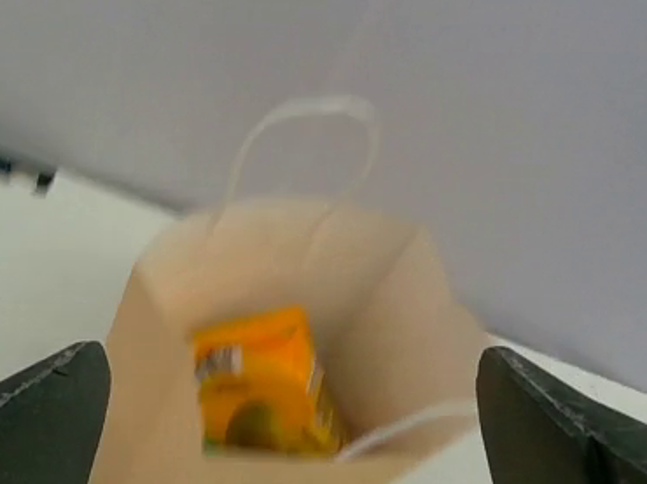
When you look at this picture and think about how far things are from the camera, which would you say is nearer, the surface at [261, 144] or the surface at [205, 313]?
the surface at [205, 313]
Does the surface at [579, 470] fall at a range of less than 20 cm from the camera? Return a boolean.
true
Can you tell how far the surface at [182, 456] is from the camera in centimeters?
31.0 cm
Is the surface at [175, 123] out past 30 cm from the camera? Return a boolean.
true
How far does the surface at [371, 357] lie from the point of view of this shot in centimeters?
51.1 cm
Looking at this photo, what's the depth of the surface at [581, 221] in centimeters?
68.8 cm
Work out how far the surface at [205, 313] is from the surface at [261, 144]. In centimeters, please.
28.9 cm
